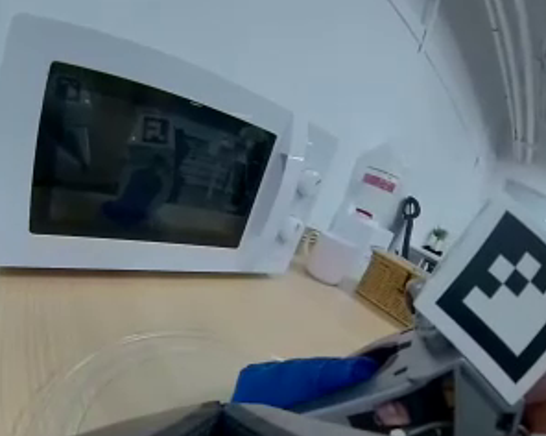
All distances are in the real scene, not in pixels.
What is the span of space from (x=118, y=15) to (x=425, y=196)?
2570 millimetres

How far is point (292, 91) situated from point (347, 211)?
799 mm

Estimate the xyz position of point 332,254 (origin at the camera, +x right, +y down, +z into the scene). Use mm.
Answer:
(122, 71, 563)

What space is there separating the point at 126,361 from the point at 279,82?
4.011 ft

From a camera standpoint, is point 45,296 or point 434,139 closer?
point 45,296

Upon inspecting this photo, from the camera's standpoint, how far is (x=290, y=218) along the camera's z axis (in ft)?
1.41

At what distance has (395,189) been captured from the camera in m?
1.60

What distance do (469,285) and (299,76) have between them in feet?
4.29

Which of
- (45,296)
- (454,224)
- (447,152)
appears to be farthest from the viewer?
(454,224)

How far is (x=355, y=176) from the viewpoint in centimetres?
170.7

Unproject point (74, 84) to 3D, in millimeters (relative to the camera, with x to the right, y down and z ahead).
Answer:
(-169, -127, 203)

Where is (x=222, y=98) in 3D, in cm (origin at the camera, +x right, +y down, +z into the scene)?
(-5.3, -13.3, 30.0)

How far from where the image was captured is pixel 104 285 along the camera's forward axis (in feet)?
0.89

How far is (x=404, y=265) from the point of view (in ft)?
1.83

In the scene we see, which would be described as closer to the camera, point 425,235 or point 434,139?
point 434,139

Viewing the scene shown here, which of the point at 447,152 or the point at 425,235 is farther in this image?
the point at 425,235

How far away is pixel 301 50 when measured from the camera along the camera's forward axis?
1198 millimetres

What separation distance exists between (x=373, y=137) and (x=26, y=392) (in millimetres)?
1868

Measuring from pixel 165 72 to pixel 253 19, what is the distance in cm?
99.8

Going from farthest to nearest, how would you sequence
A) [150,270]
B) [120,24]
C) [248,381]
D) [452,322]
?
[120,24] → [150,270] → [248,381] → [452,322]

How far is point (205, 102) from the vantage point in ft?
0.95

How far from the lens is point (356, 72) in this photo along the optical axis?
4.770 feet

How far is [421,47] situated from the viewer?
1.77 metres
